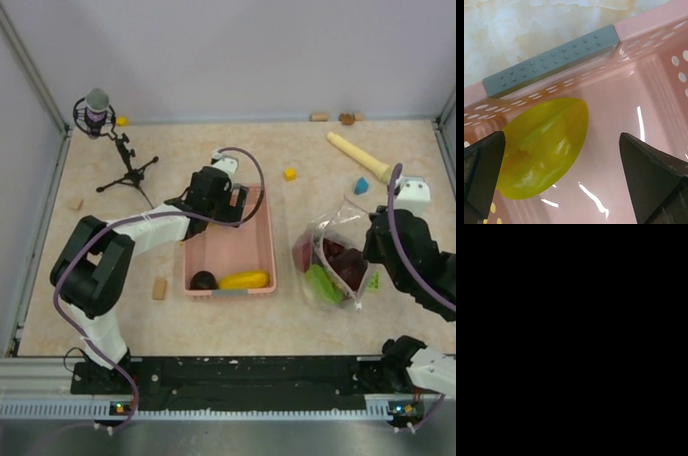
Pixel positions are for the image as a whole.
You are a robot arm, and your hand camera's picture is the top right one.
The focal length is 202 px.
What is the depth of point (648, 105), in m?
0.188
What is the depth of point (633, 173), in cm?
11.9
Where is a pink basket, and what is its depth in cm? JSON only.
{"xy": [663, 117], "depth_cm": 18.8}
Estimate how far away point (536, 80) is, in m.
0.120
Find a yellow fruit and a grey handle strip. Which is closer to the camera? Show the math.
Yellow fruit: at (546, 145), depth: about 14.1 cm
Grey handle strip: at (551, 61), depth: about 11.0 cm
Depths: 11.0 < 14.1
Closer: grey handle strip
